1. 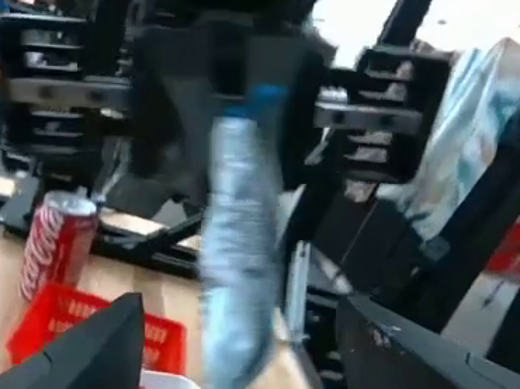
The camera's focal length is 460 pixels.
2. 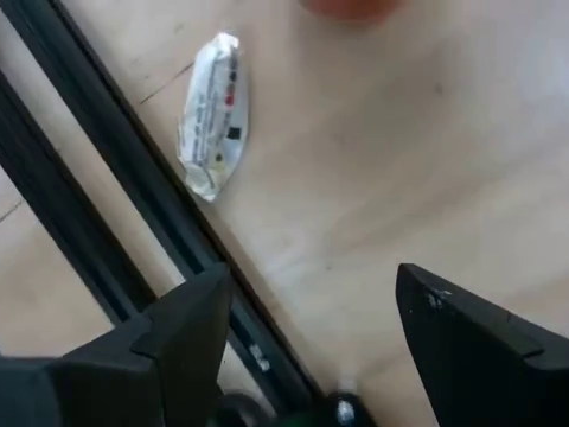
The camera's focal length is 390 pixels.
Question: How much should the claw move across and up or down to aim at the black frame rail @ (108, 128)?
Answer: Left 100 mm, then up 31 mm.

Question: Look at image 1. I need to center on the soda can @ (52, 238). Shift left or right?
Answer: Left.

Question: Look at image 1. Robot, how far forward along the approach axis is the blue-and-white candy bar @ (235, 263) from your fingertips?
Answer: 29 mm.

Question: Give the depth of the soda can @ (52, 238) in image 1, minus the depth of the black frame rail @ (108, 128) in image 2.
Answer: 272 mm.

